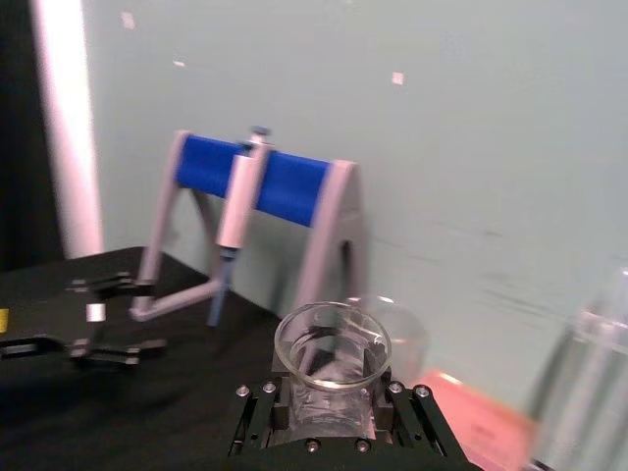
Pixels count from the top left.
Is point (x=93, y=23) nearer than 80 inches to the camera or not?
Yes
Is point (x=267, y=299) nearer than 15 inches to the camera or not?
No
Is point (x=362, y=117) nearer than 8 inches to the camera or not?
No
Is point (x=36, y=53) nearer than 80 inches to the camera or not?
Yes
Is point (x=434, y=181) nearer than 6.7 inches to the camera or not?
No
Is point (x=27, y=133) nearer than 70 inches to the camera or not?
Yes
